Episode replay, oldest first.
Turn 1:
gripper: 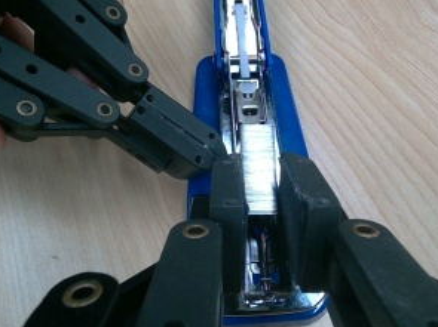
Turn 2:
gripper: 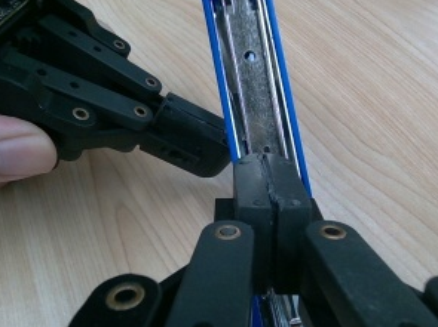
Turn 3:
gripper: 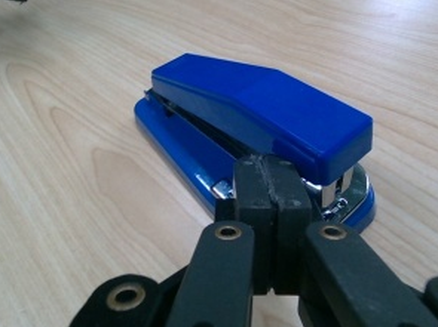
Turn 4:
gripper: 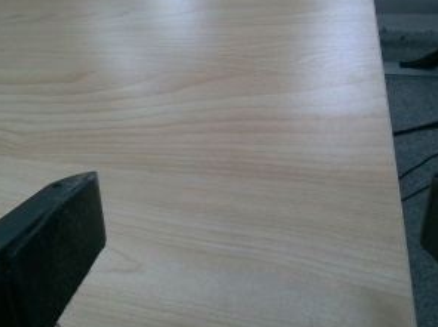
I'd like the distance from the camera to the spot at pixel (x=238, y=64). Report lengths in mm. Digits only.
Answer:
222
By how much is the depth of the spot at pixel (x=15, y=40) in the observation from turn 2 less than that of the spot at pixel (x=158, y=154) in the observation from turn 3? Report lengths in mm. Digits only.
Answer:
62
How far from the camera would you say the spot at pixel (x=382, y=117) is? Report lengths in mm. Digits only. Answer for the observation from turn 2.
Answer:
180
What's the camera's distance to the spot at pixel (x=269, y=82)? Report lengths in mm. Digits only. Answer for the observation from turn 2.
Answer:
96
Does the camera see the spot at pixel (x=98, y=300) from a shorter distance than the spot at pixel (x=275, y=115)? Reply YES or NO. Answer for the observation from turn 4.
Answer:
YES
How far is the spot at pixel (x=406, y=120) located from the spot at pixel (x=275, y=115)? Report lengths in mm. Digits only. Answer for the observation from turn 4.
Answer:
1200
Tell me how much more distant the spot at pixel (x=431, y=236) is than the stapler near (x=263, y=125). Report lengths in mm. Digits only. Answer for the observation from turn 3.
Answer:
30
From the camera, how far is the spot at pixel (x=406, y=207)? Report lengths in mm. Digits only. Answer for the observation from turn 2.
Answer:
148
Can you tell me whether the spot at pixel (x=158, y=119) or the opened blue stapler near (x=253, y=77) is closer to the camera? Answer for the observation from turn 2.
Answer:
opened blue stapler near (x=253, y=77)
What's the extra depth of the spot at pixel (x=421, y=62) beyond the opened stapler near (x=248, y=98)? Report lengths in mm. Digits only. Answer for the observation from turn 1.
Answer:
48
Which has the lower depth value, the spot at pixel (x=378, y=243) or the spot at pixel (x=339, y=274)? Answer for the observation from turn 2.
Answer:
spot at pixel (x=339, y=274)
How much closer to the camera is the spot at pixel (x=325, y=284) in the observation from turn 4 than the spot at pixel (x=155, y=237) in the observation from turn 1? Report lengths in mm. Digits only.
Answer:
25
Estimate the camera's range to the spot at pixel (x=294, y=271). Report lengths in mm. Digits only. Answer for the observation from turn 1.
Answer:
80
